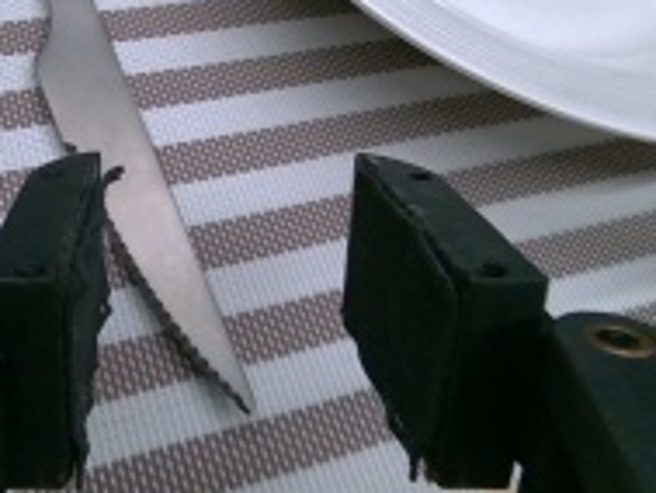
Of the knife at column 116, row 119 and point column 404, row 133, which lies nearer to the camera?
The knife at column 116, row 119 is nearer the lens.
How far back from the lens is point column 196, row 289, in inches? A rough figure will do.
Maybe 6 in.
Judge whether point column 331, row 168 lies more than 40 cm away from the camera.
No.
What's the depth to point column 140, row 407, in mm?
150 mm, roughly.
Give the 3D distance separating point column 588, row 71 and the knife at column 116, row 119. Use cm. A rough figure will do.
About 12 cm, straight-line.
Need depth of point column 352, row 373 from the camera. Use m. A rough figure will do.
I'd estimate 0.17 m.
